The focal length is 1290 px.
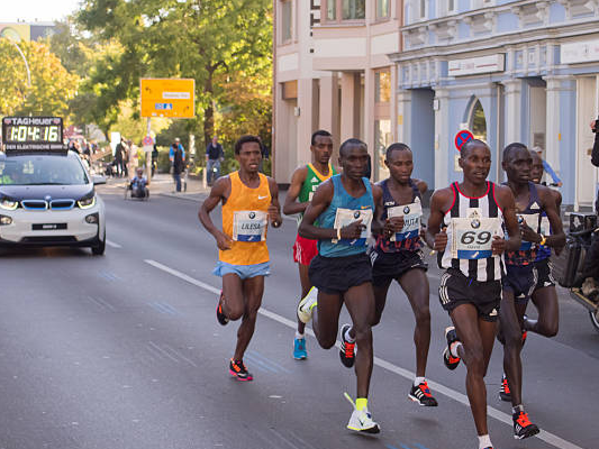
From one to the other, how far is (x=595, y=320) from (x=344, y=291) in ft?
14.4

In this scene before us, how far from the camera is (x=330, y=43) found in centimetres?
3896

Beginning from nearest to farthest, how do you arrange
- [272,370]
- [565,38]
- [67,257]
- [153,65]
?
[272,370], [67,257], [565,38], [153,65]

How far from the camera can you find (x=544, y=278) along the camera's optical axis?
842 centimetres

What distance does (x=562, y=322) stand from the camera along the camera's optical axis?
1266 cm

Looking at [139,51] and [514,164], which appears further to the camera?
[139,51]

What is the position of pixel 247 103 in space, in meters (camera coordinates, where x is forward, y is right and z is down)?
(54.00, -2.16, -5.05)

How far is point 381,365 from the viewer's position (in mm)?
9884

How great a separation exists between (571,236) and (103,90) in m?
50.2

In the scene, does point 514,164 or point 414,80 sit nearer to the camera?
point 514,164

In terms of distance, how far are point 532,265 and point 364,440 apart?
1.71 metres

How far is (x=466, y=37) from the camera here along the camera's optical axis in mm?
31749

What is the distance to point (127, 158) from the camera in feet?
204

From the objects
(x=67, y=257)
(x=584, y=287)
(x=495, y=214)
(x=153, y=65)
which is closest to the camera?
(x=495, y=214)

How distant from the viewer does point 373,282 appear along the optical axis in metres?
8.65

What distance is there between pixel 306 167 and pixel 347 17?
30.0m

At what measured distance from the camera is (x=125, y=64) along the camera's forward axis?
58.5m

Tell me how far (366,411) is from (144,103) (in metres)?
47.0

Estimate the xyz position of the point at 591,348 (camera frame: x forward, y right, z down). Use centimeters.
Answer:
(1091, 247, 105)

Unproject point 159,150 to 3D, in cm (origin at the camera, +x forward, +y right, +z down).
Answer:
(6912, -751, -394)

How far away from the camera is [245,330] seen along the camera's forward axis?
9.28 metres

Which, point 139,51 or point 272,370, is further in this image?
point 139,51

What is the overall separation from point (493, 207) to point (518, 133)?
22086 mm
